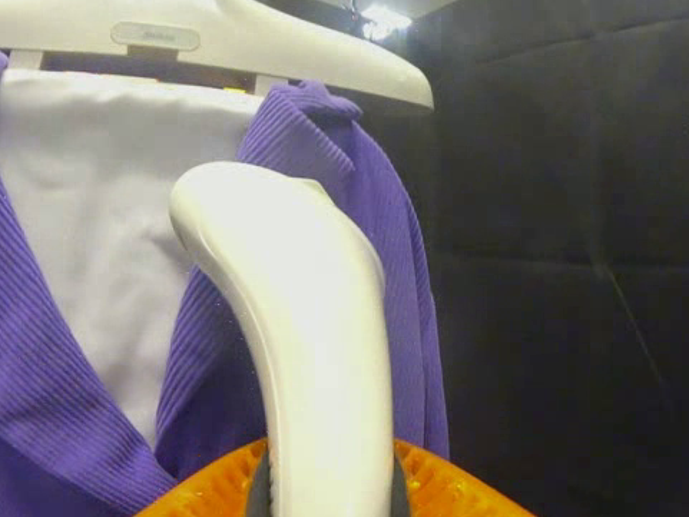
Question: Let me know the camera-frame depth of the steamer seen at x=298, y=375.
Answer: 12.0 centimetres.

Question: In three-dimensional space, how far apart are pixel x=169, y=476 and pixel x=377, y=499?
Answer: 13.0 centimetres.

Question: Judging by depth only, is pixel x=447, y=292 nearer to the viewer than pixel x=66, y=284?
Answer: No.

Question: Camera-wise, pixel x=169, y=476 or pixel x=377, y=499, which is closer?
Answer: Pixel x=377, y=499.

